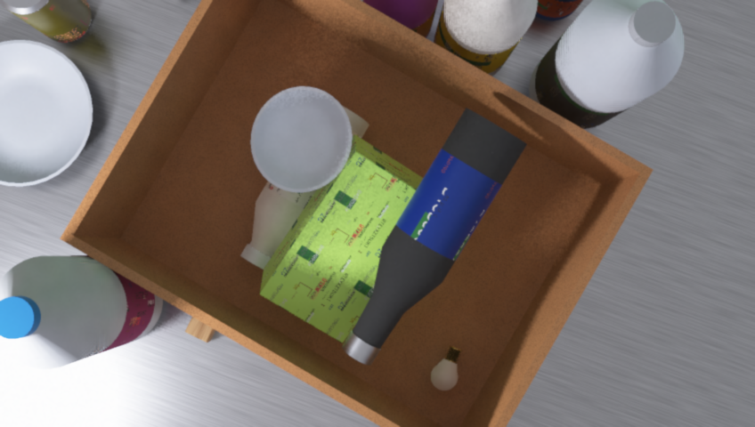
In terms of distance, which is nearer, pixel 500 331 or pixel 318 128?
pixel 318 128

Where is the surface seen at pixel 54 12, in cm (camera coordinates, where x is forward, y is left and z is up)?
(96.5, 29.2, 18.3)

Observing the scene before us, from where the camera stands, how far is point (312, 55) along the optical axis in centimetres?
106.4

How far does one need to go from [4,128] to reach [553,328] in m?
0.574

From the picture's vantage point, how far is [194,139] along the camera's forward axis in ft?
3.478

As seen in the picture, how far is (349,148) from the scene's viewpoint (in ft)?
3.054

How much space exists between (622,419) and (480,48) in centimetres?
40.9

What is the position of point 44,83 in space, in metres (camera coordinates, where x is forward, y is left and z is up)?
(1.061, 0.331, 0.130)

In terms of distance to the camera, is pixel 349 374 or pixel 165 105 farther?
pixel 349 374

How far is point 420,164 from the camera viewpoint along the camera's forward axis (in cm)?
106.0

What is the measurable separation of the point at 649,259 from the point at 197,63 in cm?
48.0

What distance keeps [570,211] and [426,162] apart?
5.93 inches

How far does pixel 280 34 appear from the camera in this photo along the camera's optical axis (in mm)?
1065

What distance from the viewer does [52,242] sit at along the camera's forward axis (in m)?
1.059

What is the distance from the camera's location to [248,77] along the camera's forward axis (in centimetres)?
106.3

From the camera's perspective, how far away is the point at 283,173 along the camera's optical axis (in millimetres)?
958

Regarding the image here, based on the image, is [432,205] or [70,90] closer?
[432,205]
